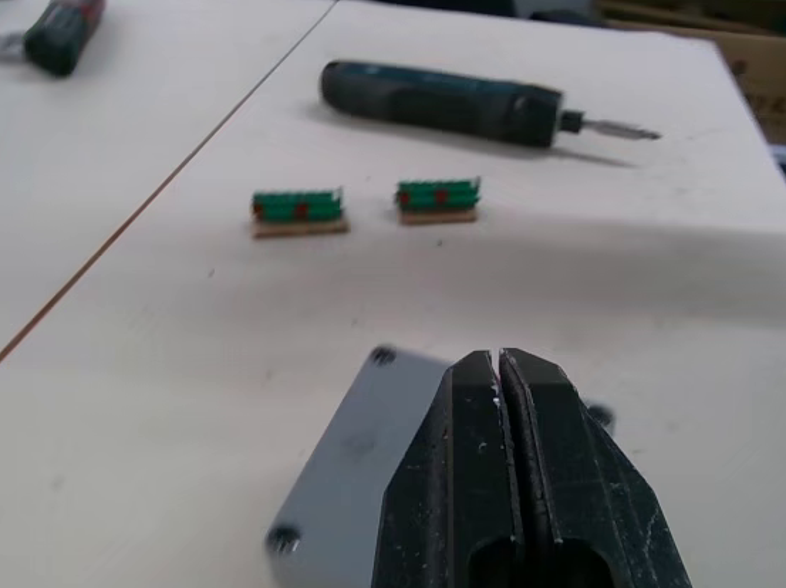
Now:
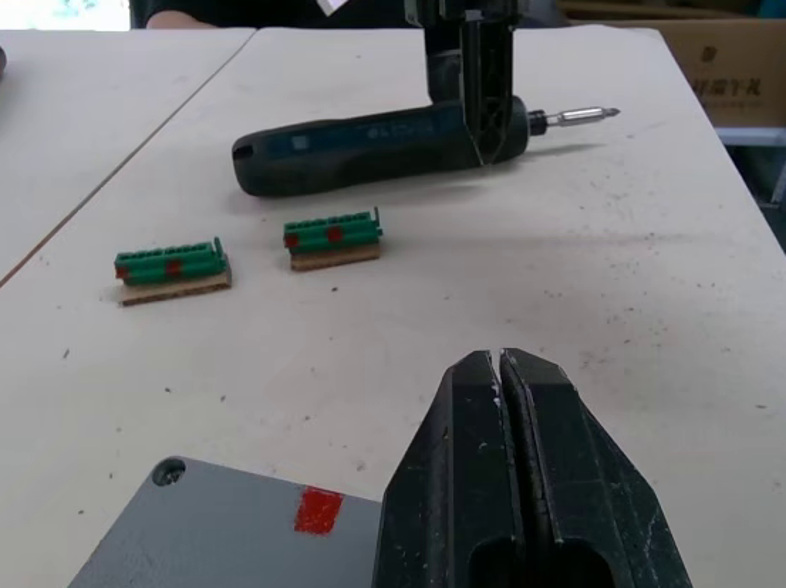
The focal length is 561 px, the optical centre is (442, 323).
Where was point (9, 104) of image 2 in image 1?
[112, 45]
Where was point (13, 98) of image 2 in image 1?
[115, 40]
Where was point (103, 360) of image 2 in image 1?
[245, 281]
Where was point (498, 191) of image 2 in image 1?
[574, 175]
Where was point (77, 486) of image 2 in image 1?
[243, 378]
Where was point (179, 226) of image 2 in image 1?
[293, 175]
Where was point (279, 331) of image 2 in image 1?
[396, 273]
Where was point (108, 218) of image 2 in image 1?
[226, 160]
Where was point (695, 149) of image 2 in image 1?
[746, 158]
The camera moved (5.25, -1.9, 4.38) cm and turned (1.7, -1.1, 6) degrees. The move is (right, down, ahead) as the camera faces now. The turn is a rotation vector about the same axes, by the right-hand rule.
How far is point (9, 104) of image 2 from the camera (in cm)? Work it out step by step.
In image 1: (112, 45)
Lens distortion: too large to triangulate
Depth ≈ 45.7 cm
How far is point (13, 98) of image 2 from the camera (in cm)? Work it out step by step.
In image 1: (115, 40)
Lens distortion: too large to triangulate
Depth ≈ 46.7 cm
